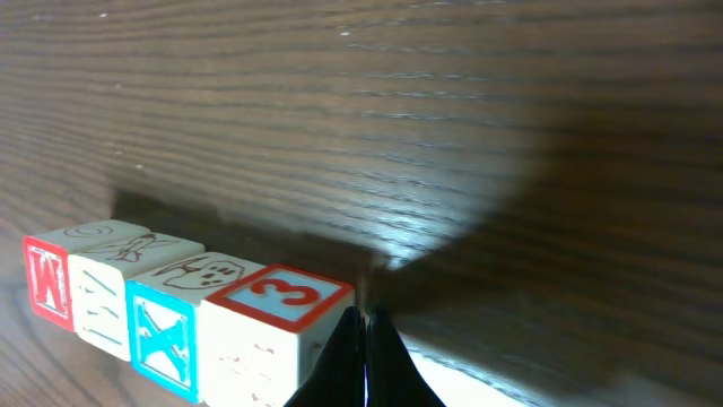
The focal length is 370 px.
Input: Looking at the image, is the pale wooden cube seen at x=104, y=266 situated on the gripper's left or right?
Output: left
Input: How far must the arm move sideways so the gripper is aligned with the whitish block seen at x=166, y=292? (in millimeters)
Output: left 51 mm
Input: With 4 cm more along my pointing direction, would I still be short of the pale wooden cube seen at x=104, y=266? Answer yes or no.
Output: no
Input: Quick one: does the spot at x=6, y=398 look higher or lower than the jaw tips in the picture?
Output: lower
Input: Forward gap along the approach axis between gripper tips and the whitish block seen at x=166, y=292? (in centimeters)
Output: 0.6 cm
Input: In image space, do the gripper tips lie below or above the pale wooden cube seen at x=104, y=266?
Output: below
